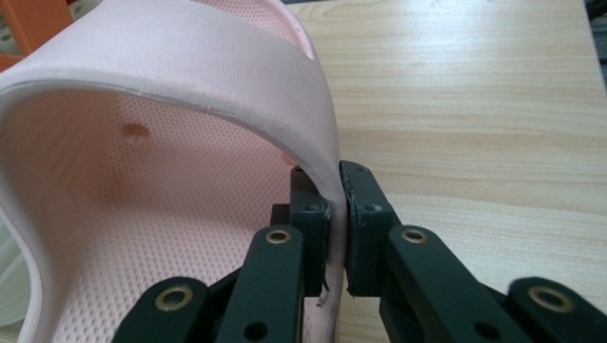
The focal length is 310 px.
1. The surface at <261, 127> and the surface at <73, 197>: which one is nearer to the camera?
the surface at <261, 127>
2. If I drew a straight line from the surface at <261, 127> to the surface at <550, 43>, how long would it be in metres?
0.249 metres
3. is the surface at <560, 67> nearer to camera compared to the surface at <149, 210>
no
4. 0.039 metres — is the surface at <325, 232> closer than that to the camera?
no
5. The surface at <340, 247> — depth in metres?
0.087 metres
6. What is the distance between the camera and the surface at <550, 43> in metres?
0.220 metres
